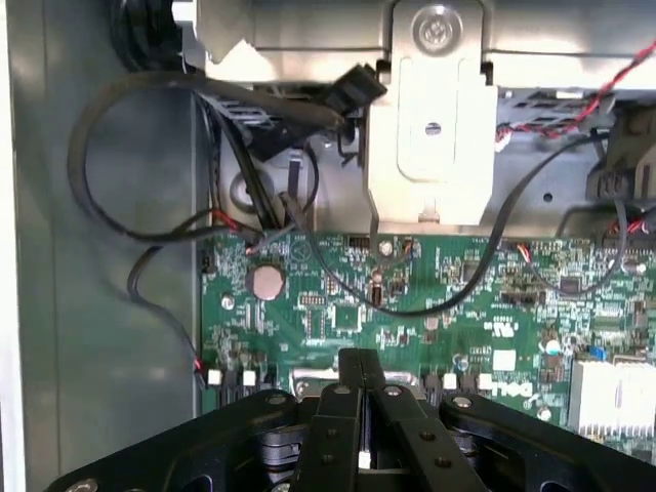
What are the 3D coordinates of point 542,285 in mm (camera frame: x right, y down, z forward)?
(130, 21, 241)

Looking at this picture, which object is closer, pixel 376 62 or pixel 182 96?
pixel 376 62

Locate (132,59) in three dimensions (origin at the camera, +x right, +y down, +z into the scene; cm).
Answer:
(-7.7, -7.5, 15.7)

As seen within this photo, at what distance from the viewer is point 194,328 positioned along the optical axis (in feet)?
0.803

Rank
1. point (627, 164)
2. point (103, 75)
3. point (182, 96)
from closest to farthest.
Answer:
point (103, 75) → point (627, 164) → point (182, 96)

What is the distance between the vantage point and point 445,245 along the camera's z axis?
242 millimetres

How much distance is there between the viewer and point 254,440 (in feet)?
0.309

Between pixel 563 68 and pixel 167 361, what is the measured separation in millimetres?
223

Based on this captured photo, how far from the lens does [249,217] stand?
0.260 meters

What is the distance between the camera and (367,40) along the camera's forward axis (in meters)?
0.156

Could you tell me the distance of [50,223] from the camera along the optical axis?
123 mm

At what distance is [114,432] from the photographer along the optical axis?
0.518 ft

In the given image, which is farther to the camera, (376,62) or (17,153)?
(376,62)

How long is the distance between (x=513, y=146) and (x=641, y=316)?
129mm

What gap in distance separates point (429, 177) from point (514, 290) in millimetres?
124

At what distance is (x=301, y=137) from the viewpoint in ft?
0.667

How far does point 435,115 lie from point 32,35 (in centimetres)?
13.2

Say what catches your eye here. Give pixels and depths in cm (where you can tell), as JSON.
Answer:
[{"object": "cables", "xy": [267, 101]}, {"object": "metal bracket", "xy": [431, 154], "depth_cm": 15.6}, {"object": "board", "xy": [409, 304], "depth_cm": 24.5}]
